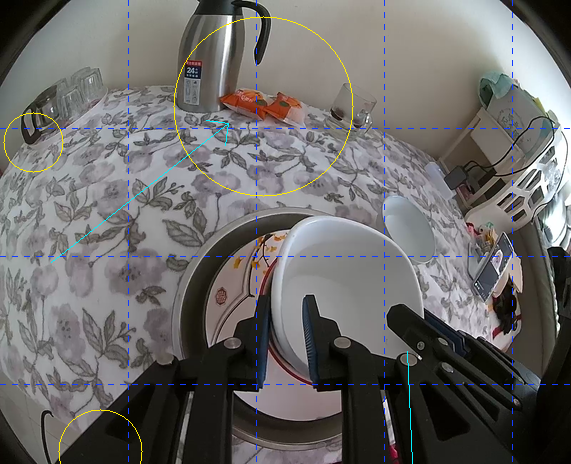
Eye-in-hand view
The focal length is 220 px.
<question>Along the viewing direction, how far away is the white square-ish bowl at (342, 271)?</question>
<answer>17.0 cm, roughly.</answer>
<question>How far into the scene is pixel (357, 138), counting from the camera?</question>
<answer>Estimated at 45.7 cm.</answer>
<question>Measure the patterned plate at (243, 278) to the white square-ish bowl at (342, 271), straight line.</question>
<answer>9.0 cm or so.</answer>
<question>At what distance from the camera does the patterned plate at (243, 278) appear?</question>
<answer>Around 20.0 cm.</answer>
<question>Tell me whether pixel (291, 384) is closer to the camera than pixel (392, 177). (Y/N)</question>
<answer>Y.</answer>
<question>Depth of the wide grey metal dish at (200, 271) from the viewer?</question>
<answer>It's 17.4 cm away.</answer>
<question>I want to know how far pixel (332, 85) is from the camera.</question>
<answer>It's 44.7 cm away.</answer>
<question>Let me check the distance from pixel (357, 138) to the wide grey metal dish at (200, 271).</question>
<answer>Best guess: 46.5 cm.</answer>
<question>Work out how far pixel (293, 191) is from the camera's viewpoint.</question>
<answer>Its depth is about 32.1 cm.</answer>
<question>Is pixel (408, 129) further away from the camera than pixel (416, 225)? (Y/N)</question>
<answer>Y.</answer>
